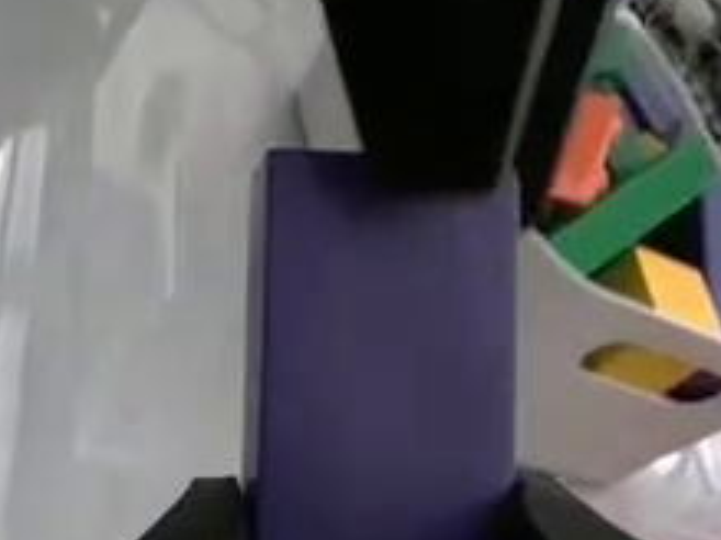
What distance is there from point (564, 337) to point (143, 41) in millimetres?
194

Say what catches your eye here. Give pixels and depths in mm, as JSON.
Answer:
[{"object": "purple bar block", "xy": [383, 360], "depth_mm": 99}]

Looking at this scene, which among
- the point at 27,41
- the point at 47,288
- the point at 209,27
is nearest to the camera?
the point at 47,288

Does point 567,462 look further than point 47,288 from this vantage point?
Yes

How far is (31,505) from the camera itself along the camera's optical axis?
23.8 centimetres

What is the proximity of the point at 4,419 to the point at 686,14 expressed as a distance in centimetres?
428.6

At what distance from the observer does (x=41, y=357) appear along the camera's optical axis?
0.883ft

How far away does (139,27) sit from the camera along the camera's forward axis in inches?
15.81

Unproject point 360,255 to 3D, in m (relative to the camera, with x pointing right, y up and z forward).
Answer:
(0.000, 0.001, 0.100)

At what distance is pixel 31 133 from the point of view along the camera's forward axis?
324mm

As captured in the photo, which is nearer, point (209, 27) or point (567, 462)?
point (567, 462)

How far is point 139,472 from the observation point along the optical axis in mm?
264

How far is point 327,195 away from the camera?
101mm

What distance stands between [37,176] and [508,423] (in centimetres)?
24.3

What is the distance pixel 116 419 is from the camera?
0.271m

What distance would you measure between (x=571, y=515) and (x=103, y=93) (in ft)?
0.971

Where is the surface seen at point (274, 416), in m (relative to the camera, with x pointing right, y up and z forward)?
(-0.008, -0.013, 0.096)

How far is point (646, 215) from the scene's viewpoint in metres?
0.328
